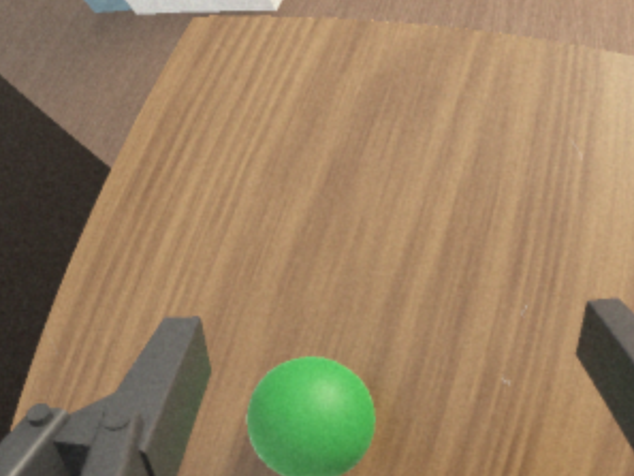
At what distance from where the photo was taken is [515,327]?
0.592 ft

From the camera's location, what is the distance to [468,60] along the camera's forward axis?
0.229 m

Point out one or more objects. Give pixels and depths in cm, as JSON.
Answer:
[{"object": "ball", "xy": [310, 419], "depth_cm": 14.9}]

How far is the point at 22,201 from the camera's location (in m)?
0.587

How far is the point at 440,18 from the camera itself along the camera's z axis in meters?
1.320

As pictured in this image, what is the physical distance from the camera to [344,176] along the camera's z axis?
22.5 centimetres

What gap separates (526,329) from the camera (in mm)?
179

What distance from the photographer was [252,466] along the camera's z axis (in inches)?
7.46

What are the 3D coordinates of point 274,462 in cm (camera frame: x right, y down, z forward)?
(-1.4, 6.9, 15.3)

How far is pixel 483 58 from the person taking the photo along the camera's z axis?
0.227 m

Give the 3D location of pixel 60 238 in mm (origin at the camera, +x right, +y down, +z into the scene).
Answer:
(-347, 0, 658)

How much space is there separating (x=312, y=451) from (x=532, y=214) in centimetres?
12.1
